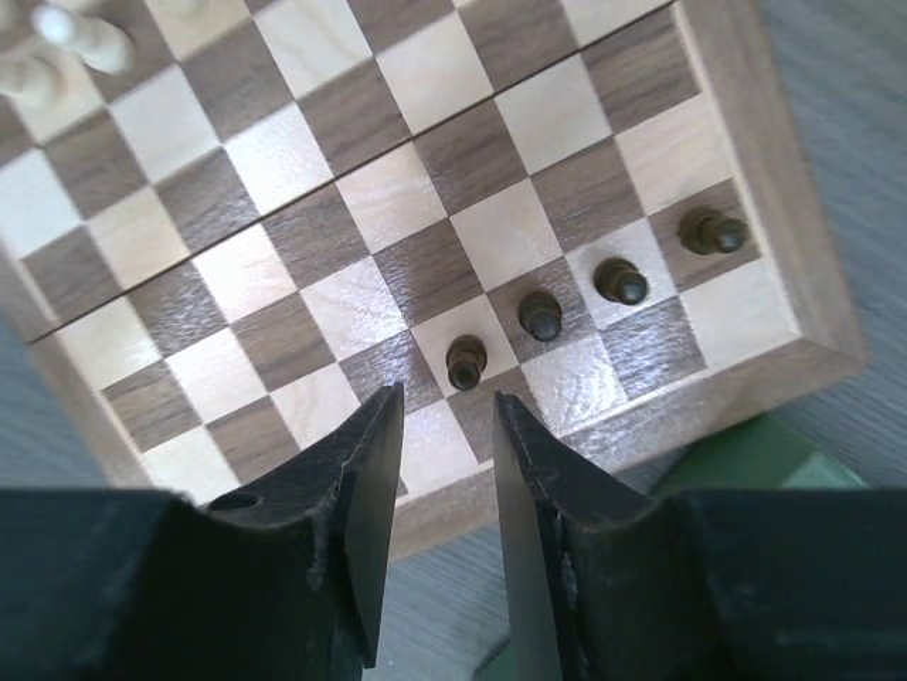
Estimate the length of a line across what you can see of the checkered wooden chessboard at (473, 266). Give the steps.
Real span ≈ 28.1 cm
Edge pixels: (9, 266), (784, 266)
Apparent span = 784 − 9 = 775 px
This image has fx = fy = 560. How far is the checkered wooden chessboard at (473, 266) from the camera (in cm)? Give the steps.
Distance = focal length × real span / apparent span = 560 × 28.1 / 775 = 20.3 cm
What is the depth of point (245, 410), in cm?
21.4
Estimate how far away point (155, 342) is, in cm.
20.9
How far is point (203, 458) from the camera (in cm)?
22.0
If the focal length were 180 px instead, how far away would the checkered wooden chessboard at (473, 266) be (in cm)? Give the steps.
Distance = focal length × real span / apparent span = 180 × 28.1 / 775 = 6.5 cm
